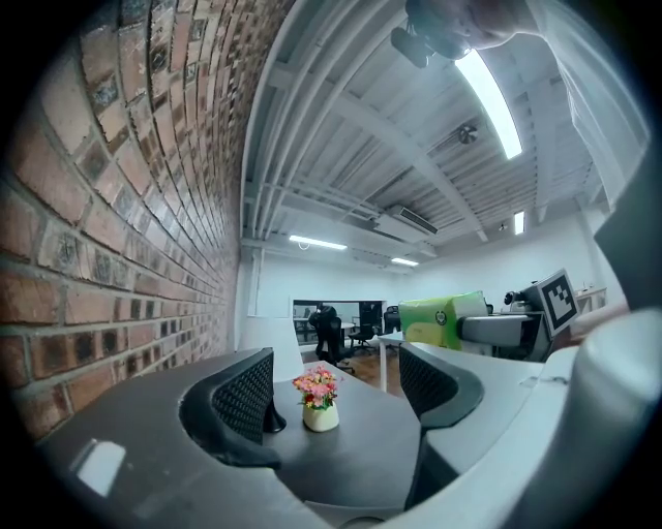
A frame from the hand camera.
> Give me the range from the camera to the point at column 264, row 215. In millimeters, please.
Approx. 2375 mm
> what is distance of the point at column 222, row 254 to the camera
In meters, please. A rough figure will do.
Approx. 1.32 m
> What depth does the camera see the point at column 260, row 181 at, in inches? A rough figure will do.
Approx. 65 in
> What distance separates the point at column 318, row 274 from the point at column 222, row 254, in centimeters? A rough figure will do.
Approx. 306 cm
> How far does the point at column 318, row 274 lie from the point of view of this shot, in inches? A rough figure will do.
Approx. 169 in
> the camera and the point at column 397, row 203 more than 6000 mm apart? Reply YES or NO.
NO
